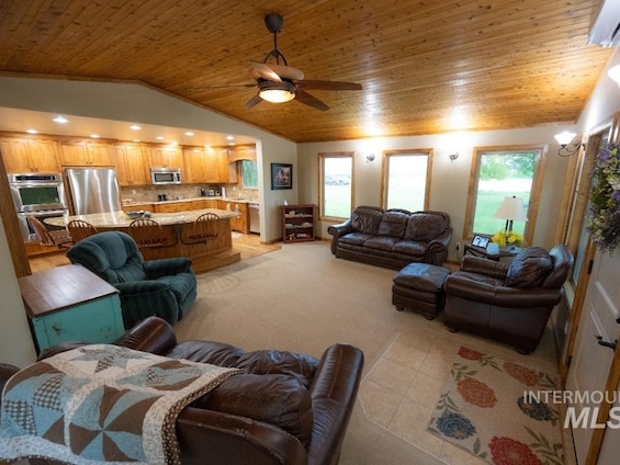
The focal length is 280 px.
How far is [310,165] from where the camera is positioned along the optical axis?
7.03m

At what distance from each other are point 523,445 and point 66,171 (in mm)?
7827

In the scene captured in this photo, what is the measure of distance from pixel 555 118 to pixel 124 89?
246 inches

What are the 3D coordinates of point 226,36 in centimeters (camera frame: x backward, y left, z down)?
(-283, 83, -197)

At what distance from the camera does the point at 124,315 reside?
2923mm

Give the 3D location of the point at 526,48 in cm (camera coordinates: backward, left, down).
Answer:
(-250, -204, -173)

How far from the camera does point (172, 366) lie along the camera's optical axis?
3.47 feet

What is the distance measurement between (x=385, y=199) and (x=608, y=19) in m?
4.55

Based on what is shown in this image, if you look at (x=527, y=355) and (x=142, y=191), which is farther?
(x=142, y=191)

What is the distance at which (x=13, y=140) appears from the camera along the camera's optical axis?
204 inches

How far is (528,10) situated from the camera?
2.08m

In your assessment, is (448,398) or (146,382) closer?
(146,382)

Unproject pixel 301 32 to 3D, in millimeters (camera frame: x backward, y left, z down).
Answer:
(-2717, 75, -1965)

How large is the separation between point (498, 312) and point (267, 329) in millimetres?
2375

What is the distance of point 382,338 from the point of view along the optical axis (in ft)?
9.47

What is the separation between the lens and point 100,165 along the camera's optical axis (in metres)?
6.22

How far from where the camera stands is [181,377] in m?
0.96

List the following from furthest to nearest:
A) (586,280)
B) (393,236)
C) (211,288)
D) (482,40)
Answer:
1. (393,236)
2. (211,288)
3. (482,40)
4. (586,280)

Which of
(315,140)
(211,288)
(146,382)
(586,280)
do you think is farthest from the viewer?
(315,140)

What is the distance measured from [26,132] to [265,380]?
6912mm

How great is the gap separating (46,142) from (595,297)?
8156 millimetres

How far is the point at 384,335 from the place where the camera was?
116 inches

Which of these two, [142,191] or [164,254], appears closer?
[164,254]
